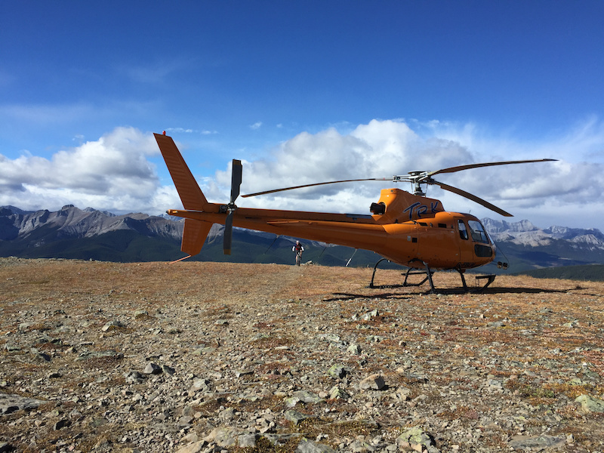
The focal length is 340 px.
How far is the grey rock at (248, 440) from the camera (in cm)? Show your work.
Edge pixels: (237, 440), (256, 440)
Real size ≈ 25.9 cm
Size in pixels = 256 - 237 = 19 px
Depth = focal length * real size / size in pixels = 340 * 25.9 / 19 = 463.5 cm
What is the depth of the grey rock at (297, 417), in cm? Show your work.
Edge pixels: (285, 410), (306, 418)
Real size ≈ 36.0 cm
Size in pixels = sqrt((306 - 285)^2 + (418 - 410)^2) = 22 px
Depth = focal length * real size / size in pixels = 340 * 36.0 / 22 = 556.4 cm
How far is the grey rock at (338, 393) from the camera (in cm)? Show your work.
Edge pixels: (328, 395), (349, 395)
Real size ≈ 37.6 cm
Size in pixels = 349 - 328 = 21 px
Depth = focal length * real size / size in pixels = 340 * 37.6 / 21 = 608.8 cm
